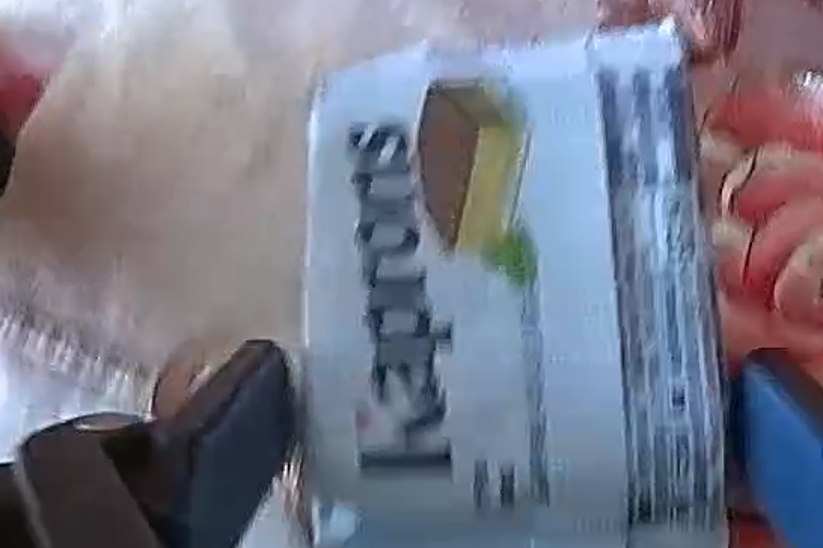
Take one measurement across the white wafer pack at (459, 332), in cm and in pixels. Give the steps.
Real size ≈ 5.2 cm
Edge pixels: (299, 348), (716, 308)
Apparent size = √((716 − 299)² + (348 − 308)²) = 419 px
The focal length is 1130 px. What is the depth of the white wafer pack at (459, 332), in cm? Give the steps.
Depth = focal length × real size / apparent size = 1130 × 5.2 / 419 = 14.0 cm
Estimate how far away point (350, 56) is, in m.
0.188
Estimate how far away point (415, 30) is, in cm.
19.0
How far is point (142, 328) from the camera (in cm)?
17.3
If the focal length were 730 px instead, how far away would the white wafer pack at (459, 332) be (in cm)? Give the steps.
Depth = focal length × real size / apparent size = 730 × 5.2 / 419 = 9.1 cm
